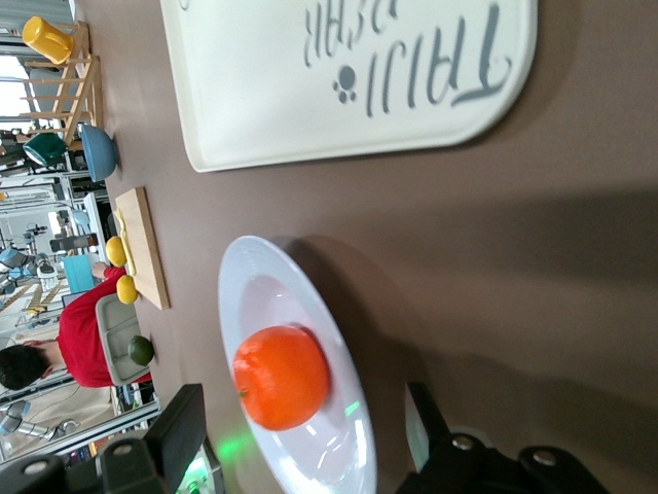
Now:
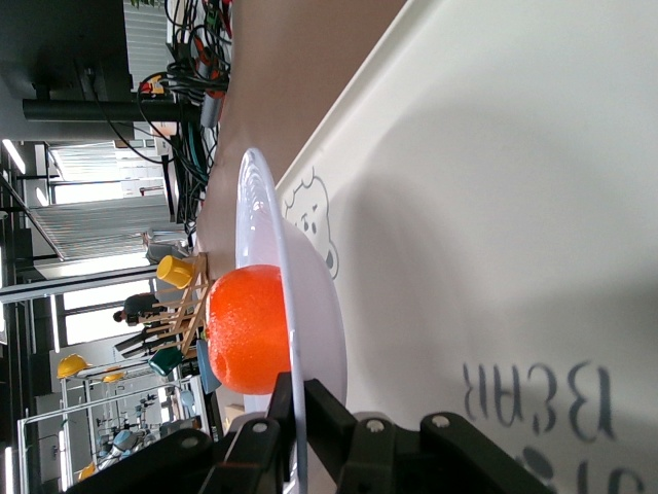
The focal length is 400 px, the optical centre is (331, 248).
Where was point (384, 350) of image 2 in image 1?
[248, 36]
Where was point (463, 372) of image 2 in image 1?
[305, 17]
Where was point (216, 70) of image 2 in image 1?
out of view
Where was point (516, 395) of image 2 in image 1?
[340, 16]
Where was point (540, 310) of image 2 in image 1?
out of view
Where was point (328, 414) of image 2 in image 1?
on the gripper
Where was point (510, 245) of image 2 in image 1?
out of view
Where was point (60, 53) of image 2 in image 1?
out of view
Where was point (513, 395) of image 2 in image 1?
[338, 18]
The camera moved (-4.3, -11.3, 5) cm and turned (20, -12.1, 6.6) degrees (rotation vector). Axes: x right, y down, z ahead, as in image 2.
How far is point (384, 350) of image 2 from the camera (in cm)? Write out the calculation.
Same point in image 1: (248, 36)
Lens distortion: small
Without the rotation = (248, 36) rotated by (-20, 12.1, -6.6) degrees = (325, 200)
Parallax in y = 200 - 350 = -150 px
Pixels from centre = 200 - 248 = -48 px
Depth = (focal length * move down - pixels from centre * move ahead) / parallax = (400 * (-11.3) - (-48) * 5) / (-150) = (-4520 - (-240)) / (-150) = -4280 / (-150) = 28.5 cm
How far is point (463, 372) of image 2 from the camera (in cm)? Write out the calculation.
Same point in image 1: (305, 17)
Lens distortion: small
Without the rotation = (305, 17) rotated by (-20, 12.1, -6.6) degrees = (373, 176)
Parallax in y = 176 - 372 = -196 px
Pixels from centre = 176 - 248 = -72 px
Depth = (focal length * move down - pixels from centre * move ahead) / parallax = (400 * (-11.3) - (-72) * 5) / (-196) = (-4520 - (-360)) / (-196) = -4160 / (-196) = 21.2 cm
